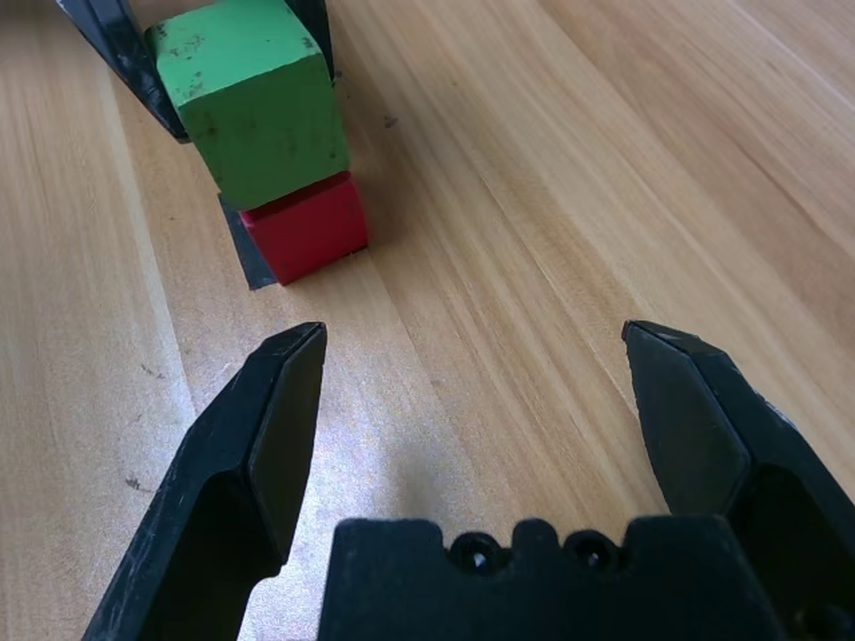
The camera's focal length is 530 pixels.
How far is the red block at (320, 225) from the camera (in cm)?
18.6
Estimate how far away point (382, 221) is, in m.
0.21
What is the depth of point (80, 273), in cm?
21.0
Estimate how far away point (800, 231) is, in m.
0.20
